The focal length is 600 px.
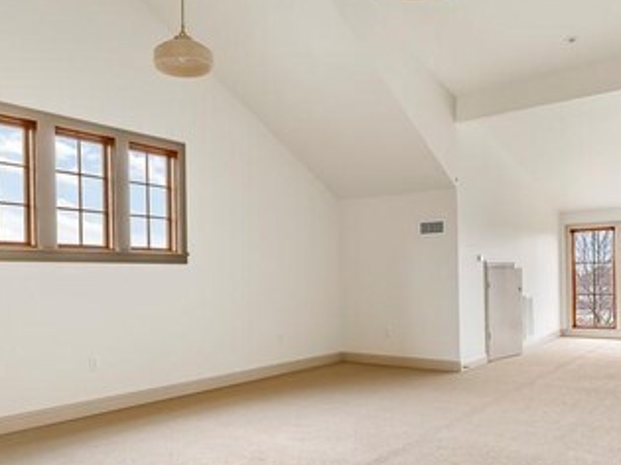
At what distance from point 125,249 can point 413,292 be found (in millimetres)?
3786

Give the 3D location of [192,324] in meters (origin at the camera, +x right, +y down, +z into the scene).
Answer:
(-1.26, 0.99, 6.29)

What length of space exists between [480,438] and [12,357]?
3.73m

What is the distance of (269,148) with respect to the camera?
7464 mm

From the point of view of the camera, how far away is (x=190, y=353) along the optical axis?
6245 millimetres

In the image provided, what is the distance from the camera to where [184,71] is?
436cm

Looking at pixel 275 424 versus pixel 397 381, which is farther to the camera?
pixel 397 381

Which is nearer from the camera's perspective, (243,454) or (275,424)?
(243,454)

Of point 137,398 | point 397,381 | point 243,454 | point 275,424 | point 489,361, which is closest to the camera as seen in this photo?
point 243,454

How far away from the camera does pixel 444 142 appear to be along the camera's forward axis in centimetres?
726

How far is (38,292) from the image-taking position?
5.01 m

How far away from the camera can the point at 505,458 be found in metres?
3.81

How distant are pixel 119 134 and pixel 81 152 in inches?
15.4

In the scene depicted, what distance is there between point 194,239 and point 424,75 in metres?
3.15

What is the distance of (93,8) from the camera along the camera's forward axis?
18.6 ft

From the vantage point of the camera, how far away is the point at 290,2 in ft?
18.3

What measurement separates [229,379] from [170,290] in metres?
1.32

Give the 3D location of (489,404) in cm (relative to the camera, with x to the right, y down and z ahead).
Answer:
(165, 160, 541)

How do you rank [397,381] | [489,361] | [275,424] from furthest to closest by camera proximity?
[489,361]
[397,381]
[275,424]

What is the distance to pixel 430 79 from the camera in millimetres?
7030

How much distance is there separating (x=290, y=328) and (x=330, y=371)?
756 millimetres

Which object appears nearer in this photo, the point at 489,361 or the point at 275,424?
the point at 275,424

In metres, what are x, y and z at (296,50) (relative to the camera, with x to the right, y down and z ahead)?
(-0.14, -1.77, 6.08)
